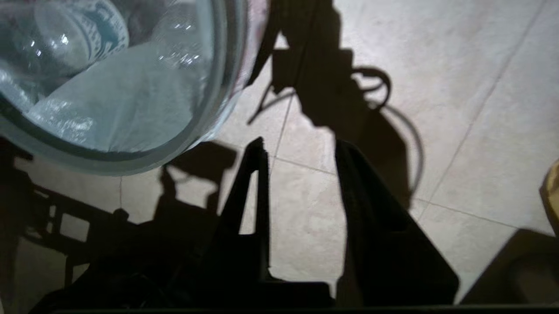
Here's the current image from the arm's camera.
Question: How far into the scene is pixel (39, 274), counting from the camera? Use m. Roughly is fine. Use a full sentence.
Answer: The z-distance from the camera to pixel (39, 274) is 0.76 m.

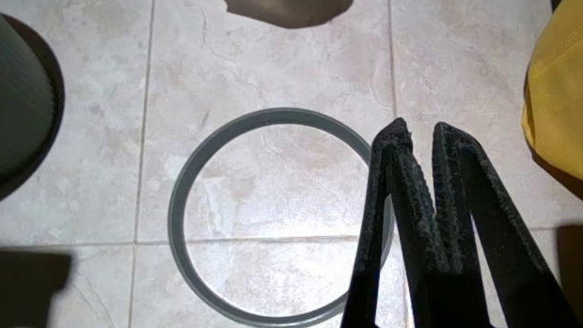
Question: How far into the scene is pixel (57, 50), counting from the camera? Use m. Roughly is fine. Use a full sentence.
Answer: The z-distance from the camera to pixel (57, 50) is 0.81 m.

